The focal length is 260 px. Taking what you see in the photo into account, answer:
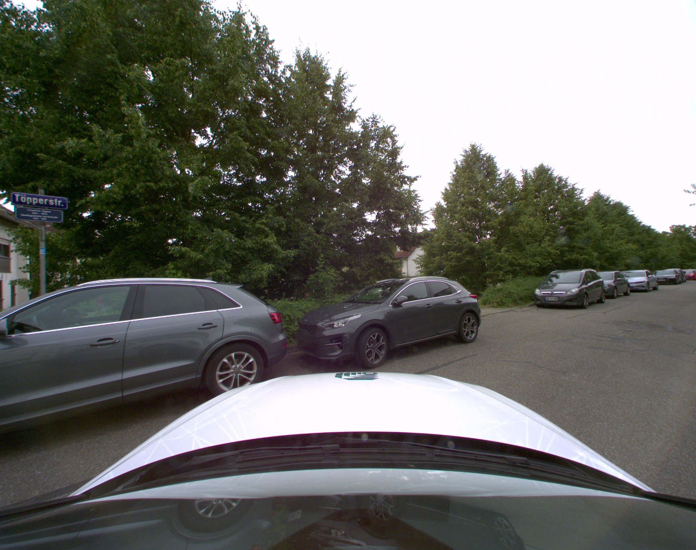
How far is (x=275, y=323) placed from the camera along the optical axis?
3.74 m

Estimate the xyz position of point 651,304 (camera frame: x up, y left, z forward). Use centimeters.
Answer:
(-128, -1269, 1106)

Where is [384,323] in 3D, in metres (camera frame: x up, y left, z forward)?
(-0.88, -0.56, 4.62)

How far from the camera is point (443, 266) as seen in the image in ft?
58.2

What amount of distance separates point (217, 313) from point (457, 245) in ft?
49.7

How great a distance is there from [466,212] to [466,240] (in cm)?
226

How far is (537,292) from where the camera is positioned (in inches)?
447

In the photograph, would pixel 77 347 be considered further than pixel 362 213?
No

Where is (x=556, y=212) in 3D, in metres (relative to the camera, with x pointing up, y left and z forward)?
(4.95, -16.85, 21.56)

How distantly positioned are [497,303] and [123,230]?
1464 cm

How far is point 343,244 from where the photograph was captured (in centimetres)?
941

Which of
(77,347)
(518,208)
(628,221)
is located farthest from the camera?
(628,221)

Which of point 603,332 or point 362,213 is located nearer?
point 603,332

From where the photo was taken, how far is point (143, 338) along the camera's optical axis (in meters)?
2.85

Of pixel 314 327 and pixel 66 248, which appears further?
pixel 66 248

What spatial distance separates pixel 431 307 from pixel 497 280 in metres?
12.2

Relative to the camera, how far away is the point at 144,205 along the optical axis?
18.4 feet

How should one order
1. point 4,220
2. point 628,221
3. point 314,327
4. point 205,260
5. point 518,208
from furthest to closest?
point 628,221 → point 4,220 → point 518,208 → point 205,260 → point 314,327

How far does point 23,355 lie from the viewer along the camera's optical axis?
232 centimetres

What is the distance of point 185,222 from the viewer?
19.0ft

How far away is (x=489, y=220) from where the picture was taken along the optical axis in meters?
15.7

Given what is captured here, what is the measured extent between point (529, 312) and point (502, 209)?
995 centimetres

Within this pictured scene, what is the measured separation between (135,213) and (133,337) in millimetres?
4051
